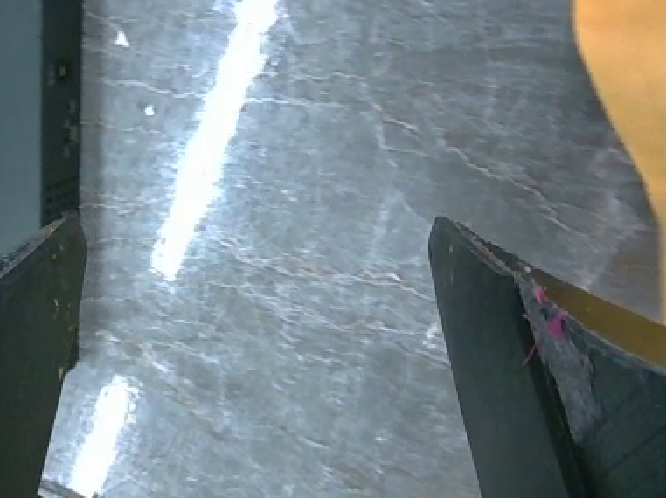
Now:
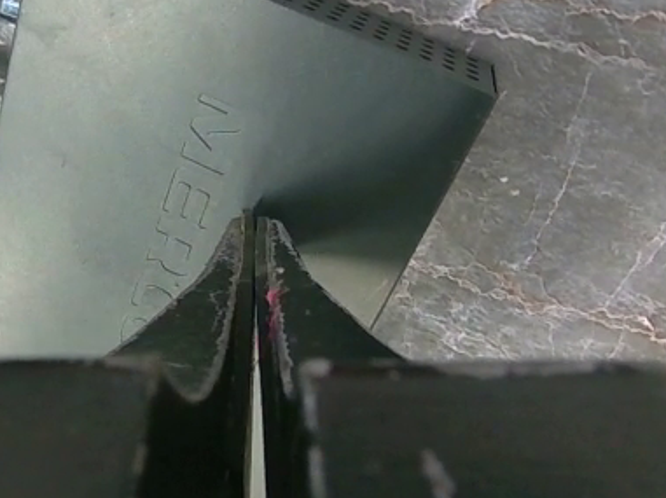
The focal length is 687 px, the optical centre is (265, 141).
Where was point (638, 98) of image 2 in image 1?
[343, 125]
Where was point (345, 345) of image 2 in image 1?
on the gripper
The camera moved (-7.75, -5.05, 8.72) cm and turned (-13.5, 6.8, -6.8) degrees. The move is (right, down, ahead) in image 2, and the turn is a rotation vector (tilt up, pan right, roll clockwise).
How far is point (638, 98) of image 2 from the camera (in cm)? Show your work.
Match in image 1: (343, 125)
Lens distortion: small
Corrected for the turn = (343, 125) rotated by (13.5, -6.8, 6.8) degrees = (273, -35)
Shift in x = 273 - 638 = -365 px
Pixels from centre = 273 - 265 = 8 px
Depth = (focal length * move right - pixels from centre * move ahead) / shift = (687 * (-7.75) - 8 * 8.72) / (-365) = (-5324.25 - 69.76) / (-365) = -5394.01 / (-365) = 14.8 cm
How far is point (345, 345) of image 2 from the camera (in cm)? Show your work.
Match in image 1: it moves with the camera, so can't triangulate
Depth: about 8.3 cm
